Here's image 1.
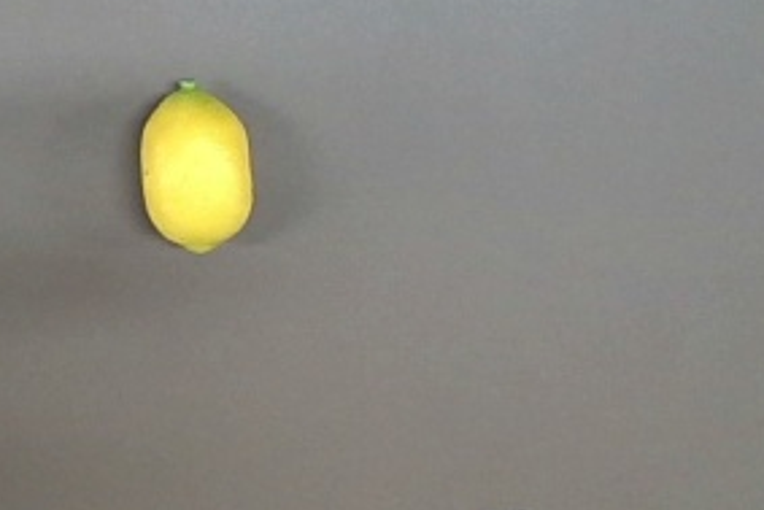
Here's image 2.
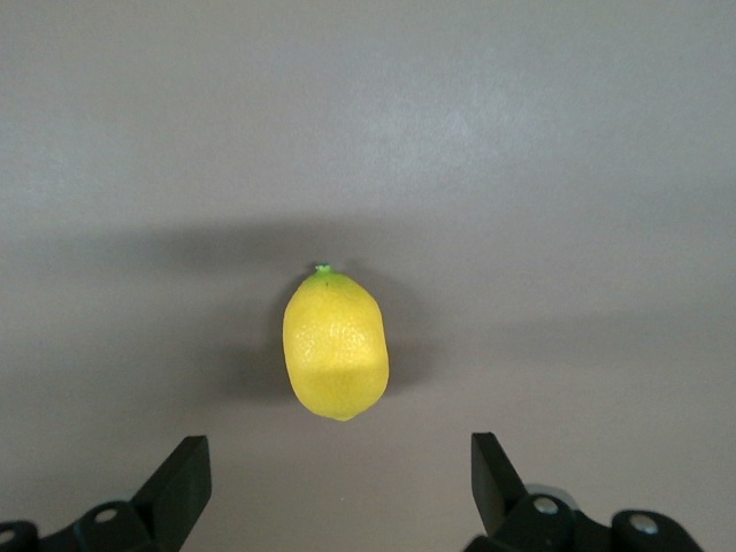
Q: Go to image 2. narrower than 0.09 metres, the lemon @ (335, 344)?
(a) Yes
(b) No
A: a
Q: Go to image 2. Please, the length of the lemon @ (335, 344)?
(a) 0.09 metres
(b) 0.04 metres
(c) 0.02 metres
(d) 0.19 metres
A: a
